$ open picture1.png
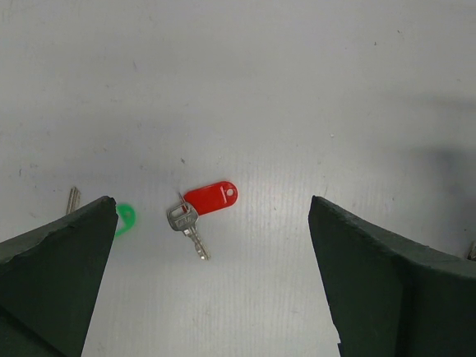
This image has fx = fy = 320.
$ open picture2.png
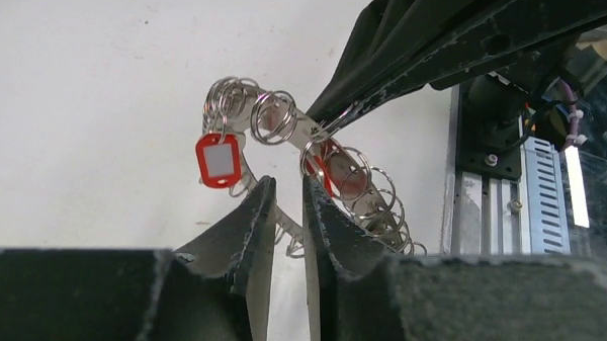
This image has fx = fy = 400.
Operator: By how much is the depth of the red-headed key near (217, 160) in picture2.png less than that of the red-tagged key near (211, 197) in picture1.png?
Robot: 80 millimetres
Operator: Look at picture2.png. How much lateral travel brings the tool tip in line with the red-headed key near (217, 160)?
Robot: left by 36 millimetres
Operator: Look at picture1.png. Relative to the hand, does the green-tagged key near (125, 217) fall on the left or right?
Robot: left
